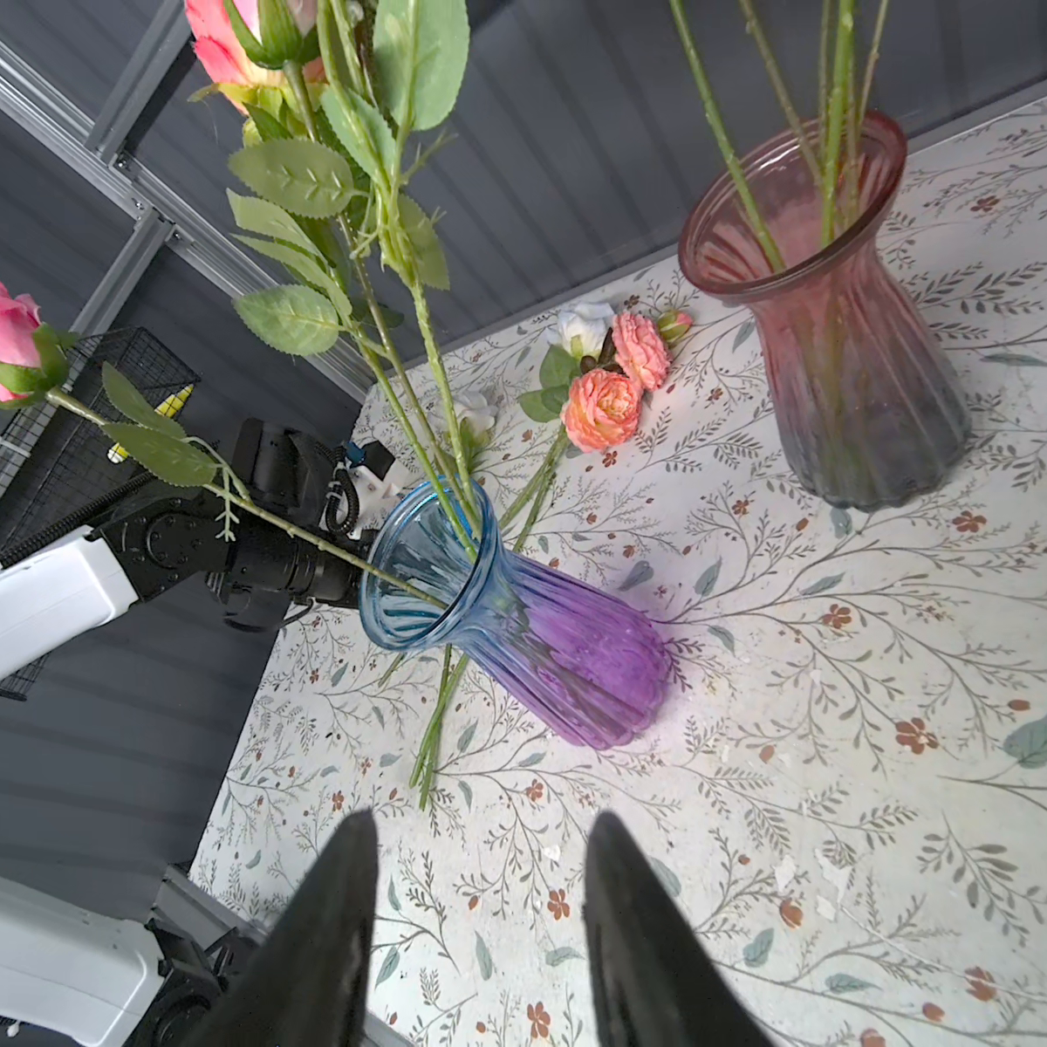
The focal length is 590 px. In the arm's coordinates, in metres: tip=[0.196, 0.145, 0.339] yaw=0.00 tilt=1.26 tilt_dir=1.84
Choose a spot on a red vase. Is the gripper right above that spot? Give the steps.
Red vase: pixel (869, 405)
Spot straight below the gripper: (893, 965)
Gap right in the image ≈ 0.101 m, ignoring height (the point only appears left of the landing spot because of the viewpoint)
Gap up in the image ≈ 0.224 m
Image right, in the arm's axes = (cos(yaw), sin(yaw)) = (cos(0.00), sin(0.00)) = (1.000, 0.000)
Image up, in the arm's axes = (-sin(yaw), cos(yaw)) = (0.000, 1.000)
Move = gap right · image right + gap up · image up = 0.101 · (1.000, 0.000) + 0.224 · (0.000, 1.000) = (0.101, 0.224) m
Target = tip + move = (0.196, 0.145) + (0.101, 0.224) = (0.297, 0.369) m
Length of the move = √(0.101² + 0.224²) = 0.246 m
Lined up (within 0.02 m)? 0.246 ≥ 0.02, so no
